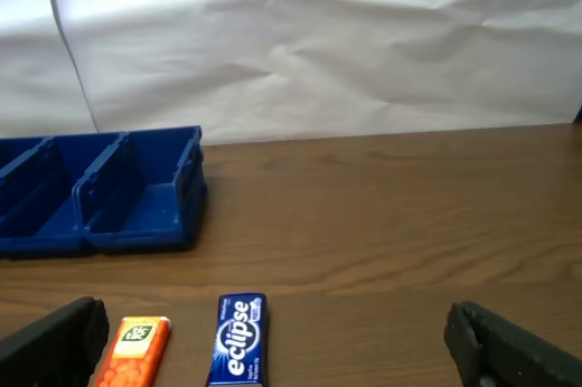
Please say if the orange pack located at (129, 369) is on the left or right of the tool. Answer: left
For the TCP to reach the blue pack located at (238, 369), what translation is needed in the TCP frame? A rough figure will do. Answer: left by 3cm, down by 14cm, forward by 8cm
Give the along-axis distance from the fingertip plane to the orange pack located at (129, 369). A rough figure will do. Answer: approx. 9cm
